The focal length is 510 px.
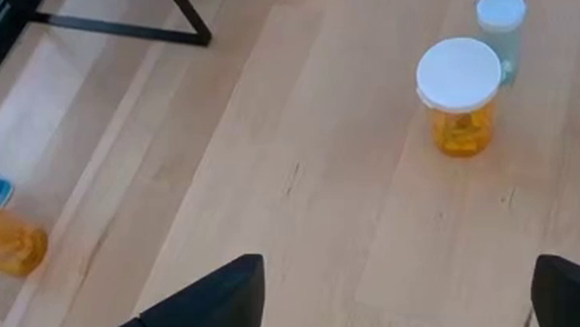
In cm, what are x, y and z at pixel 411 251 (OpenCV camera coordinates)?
(7.4, 5.4, 30.4)

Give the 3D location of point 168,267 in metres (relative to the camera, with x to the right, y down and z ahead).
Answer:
(-0.081, 0.071, 0.354)

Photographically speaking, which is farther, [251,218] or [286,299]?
[251,218]

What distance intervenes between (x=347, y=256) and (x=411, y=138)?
9.0 cm

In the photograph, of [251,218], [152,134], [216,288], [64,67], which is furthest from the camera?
[64,67]

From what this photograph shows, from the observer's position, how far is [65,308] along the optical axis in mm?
366

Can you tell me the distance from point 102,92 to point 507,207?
0.33m

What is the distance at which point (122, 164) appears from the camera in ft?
1.33

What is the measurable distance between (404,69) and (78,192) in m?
0.26

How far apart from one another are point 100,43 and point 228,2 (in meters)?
0.12

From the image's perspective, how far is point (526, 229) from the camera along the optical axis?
0.29 m

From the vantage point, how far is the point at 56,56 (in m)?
0.48

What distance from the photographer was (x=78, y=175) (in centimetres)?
41.6

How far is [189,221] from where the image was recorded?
1.198 feet

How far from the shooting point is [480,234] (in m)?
0.29

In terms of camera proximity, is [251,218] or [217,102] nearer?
[251,218]

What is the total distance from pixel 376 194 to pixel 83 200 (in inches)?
8.78

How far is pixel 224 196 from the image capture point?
1.198ft

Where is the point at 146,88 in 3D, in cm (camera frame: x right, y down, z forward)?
(-11.4, -6.0, 43.5)

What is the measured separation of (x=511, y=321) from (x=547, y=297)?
0.20 metres

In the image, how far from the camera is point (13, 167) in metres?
0.44

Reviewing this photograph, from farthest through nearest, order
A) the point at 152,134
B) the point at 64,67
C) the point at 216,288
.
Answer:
the point at 64,67 > the point at 152,134 > the point at 216,288

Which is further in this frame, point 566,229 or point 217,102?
point 217,102
